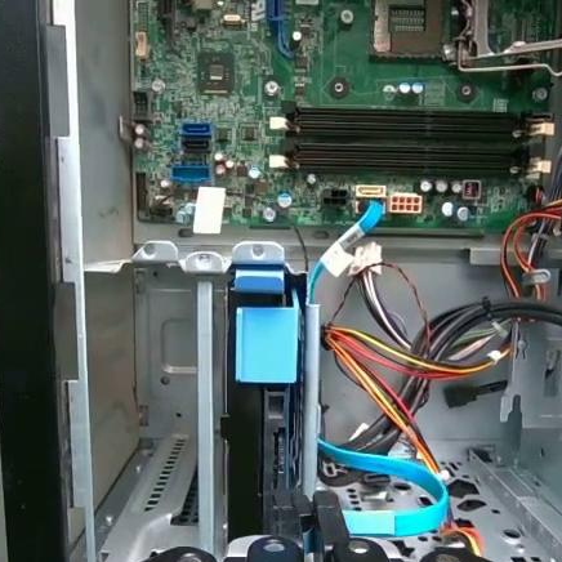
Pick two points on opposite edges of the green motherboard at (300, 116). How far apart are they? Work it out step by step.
Real span ≈ 23.5 cm
Endpoints: (133, 116), (544, 116)
Span in pixels = 544 - 133 = 411 px
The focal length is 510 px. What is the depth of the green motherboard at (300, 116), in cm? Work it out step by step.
Distance = focal length · real span / span in pixels = 510 · 23.5 / 411 = 29.2 cm
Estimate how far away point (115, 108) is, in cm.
27.1
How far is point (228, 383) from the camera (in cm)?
18.0
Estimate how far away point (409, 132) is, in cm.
29.4
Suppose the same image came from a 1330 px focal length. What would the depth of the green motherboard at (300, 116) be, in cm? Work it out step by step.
Distance = focal length · real span / span in pixels = 1330 · 23.5 / 411 = 76.0 cm
